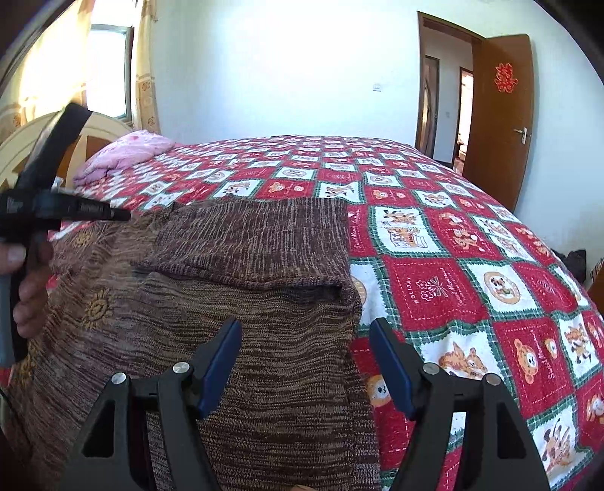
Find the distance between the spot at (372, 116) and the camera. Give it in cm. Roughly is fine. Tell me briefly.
Its depth is about 179 centimetres.
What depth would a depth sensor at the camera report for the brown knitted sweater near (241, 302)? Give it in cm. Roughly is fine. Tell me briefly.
Maybe 18 centimetres.
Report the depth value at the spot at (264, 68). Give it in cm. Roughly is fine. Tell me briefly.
The spot at (264, 68) sits about 155 centimetres away.
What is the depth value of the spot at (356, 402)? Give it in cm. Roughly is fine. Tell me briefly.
The camera is 11 centimetres from the spot at (356, 402).
